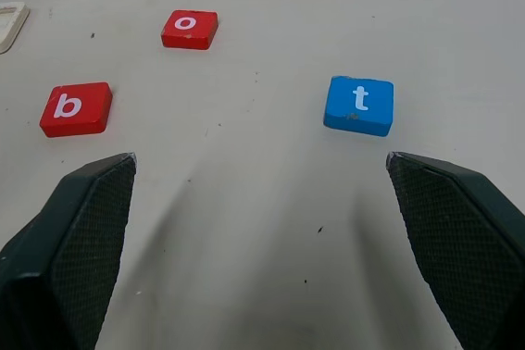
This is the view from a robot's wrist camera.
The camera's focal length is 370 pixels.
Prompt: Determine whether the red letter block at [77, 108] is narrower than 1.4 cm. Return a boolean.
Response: False

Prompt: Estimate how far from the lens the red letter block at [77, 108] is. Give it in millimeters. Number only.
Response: 189

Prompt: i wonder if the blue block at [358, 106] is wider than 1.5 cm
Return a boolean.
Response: True

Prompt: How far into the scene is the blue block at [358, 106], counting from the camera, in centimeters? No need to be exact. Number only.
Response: 17

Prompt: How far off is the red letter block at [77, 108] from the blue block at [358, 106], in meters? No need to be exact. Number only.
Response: 0.14

